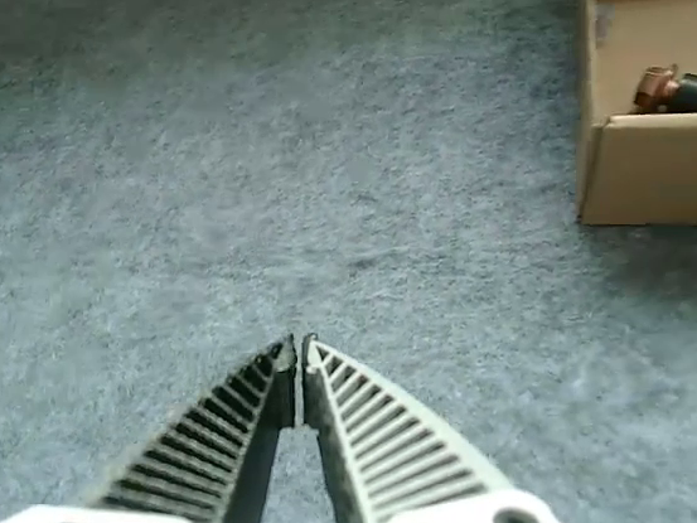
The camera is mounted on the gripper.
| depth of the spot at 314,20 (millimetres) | 328 |
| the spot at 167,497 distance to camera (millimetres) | 83 |
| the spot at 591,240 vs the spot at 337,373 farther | spot at 591,240 |
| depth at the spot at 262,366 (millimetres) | 120 |
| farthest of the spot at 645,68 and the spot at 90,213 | spot at 90,213 |
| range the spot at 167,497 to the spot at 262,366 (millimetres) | 40 |
